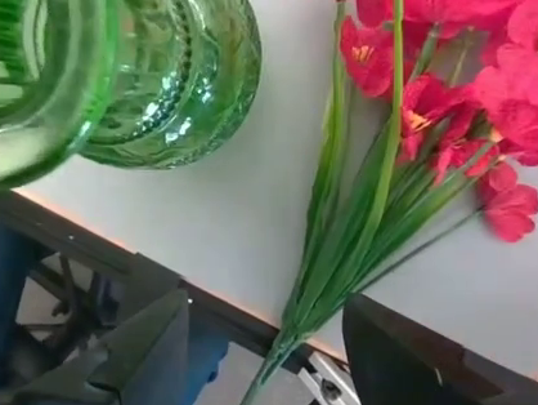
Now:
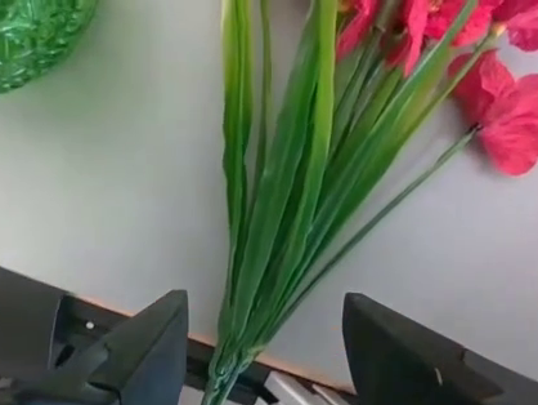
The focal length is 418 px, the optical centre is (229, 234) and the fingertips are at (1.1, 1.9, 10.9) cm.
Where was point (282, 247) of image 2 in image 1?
[340, 269]
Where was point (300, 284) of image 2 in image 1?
[348, 293]
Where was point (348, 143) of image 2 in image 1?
[392, 212]
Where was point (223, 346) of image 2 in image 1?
[286, 329]
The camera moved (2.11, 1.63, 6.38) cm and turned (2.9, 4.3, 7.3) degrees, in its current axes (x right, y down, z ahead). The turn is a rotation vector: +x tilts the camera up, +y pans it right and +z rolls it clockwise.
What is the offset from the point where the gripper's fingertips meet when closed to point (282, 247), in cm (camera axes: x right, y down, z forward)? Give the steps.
Match in image 1: (340, 269)
Lens distortion: small
Corrected for the turn = (340, 269) rotated by (-2.9, -4.3, -7.3) degrees = (312, 277)
Parallax in x = 312 - 282 = 30 px
Pixels from centre = 312 - 229 = 83 px
Depth = (focal length * move right - pixels from centre * move ahead) / parallax = (418 * 2.11 - 83 * 6.38) / 30 = (881.98 - 529.54) / 30 = 352.44 / 30 = 11.7 cm
Right of the camera = (x - centre x) * depth / focal length = (282 - 229) * 11.7 / 418 = 1.5 cm
Down from the camera = (y - centre y) * depth / focal length = (247 - 234) * 11.7 / 418 = 0.4 cm
Offset = (right, down, depth) - fingertips = (1.5, 0.4, 11.7) - (1.1, 1.9, 10.9) = (0.4, -1.5, 0.8) cm
Between the fingers? maybe
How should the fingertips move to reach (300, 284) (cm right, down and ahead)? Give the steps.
Match in image 1: (348, 293)
Lens distortion: small
Corrected for the turn = (348, 293) rotated by (-2.9, -4.3, -7.3) degrees = (323, 300)
Parallax in x = 323 - 300 = 23 px
Pixels from centre = 323 - 229 = 94 px
Depth = (focal length * move right - pixels from centre * move ahead) / parallax = (418 * 2.11 - 94 * 6.38) / 23 = (881.98 - 599.72) / 23 = 282.26 / 23 = 12.3 cm
Right of the camera = (x - centre x) * depth / focal length = (300 - 229) * 12.3 / 418 = 2.1 cm
Down from the camera = (y - centre y) * depth / focal length = (284 - 234) * 12.3 / 418 = 1.5 cm
Offset = (right, down, depth) - fingertips = (2.1, 1.5, 12.3) - (1.1, 1.9, 10.9) = (1.0, -0.4, 1.4) cm
Between the fingers? maybe
